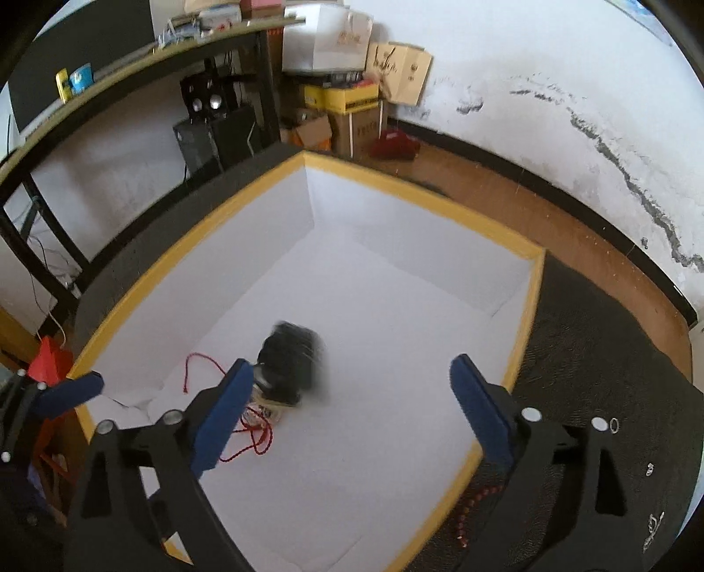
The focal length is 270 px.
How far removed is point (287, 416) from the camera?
20.5 cm

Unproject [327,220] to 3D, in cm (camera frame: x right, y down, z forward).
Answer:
(-3.0, -7.8, 30.1)

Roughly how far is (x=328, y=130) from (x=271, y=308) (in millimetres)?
1030

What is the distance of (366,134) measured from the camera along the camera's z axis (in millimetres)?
1207

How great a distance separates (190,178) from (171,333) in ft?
3.941

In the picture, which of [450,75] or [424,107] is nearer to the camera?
[450,75]

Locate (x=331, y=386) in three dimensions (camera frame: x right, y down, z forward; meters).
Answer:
(-0.019, 0.084, 0.221)

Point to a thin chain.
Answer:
(654, 526)

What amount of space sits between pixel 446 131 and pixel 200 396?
63.04 inches

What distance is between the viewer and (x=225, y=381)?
0.090 metres

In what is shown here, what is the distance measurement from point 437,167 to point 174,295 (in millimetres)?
1349

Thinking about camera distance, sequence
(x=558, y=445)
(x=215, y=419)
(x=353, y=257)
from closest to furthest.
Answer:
(x=558, y=445) → (x=215, y=419) → (x=353, y=257)

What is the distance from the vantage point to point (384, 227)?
10.01 inches

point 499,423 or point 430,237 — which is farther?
point 430,237

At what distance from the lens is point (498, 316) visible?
0.220 m

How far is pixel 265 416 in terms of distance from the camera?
0.660ft

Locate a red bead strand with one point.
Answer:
(485,492)

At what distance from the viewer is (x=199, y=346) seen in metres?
0.239

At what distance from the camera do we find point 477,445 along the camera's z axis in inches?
4.21
